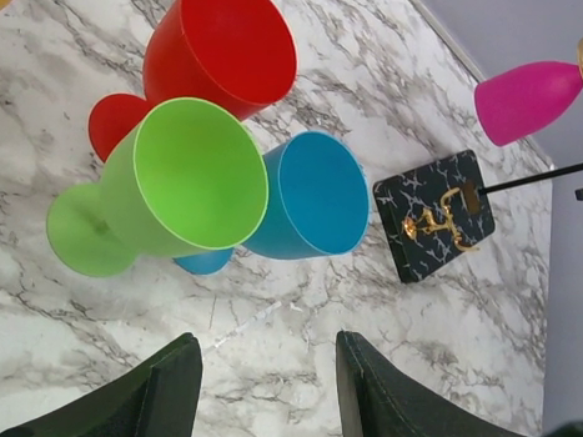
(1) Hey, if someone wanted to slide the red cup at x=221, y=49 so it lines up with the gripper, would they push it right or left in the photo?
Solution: right
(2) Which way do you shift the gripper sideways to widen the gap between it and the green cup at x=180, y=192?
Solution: right
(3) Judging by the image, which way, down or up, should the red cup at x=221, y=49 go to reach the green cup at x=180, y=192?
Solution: down
